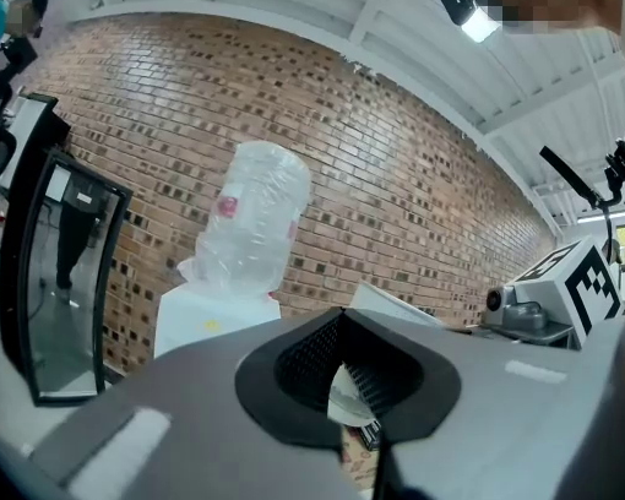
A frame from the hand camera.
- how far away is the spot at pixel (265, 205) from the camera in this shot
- 45.6cm
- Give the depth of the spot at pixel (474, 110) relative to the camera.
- 113.7cm
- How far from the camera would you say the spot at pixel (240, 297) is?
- 48.0cm
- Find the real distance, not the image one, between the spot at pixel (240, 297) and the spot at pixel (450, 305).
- 127.7cm
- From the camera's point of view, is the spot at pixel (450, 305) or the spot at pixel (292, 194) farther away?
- the spot at pixel (450, 305)
